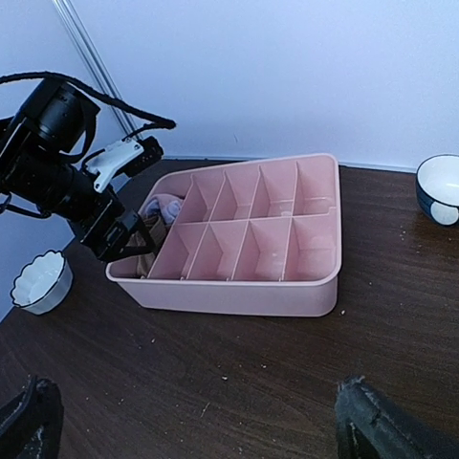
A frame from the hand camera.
### In which direction and by how much should the end effector translate sideways to align with the pink compartmented tray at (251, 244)?
right by 0.077 meters

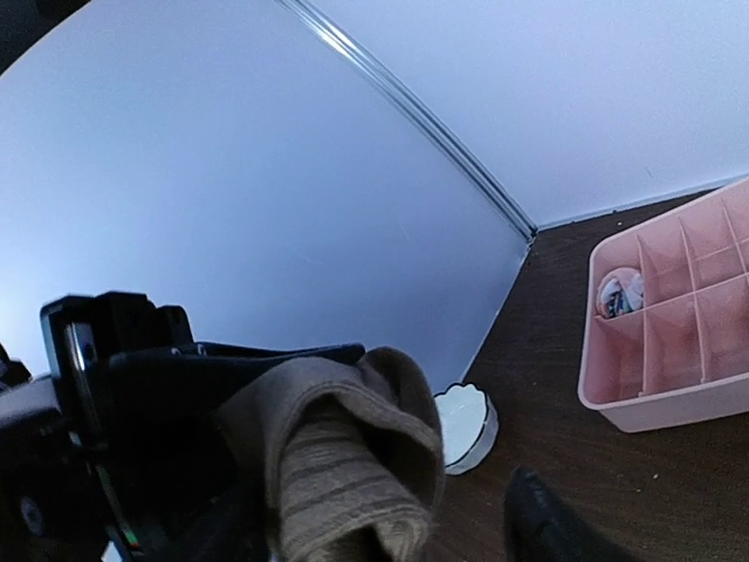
### In which direction and by how much should the end effector translate sideways to align with the pink compartmented tray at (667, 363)?
right by 0.311 meters

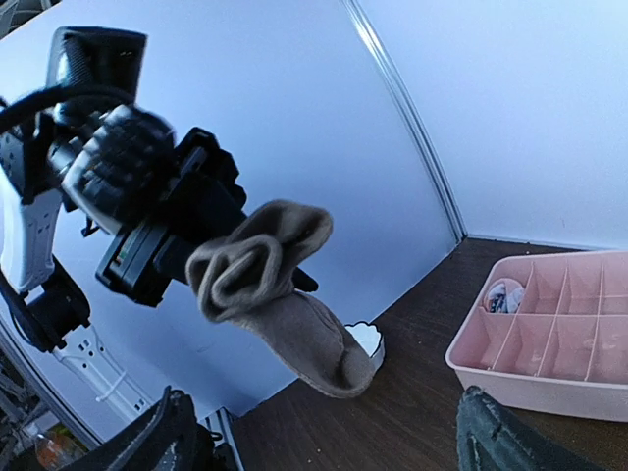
### In which direction and by how much should the end effector translate sideways to align with the pink compartmented tray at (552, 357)?
right by 0.295 meters

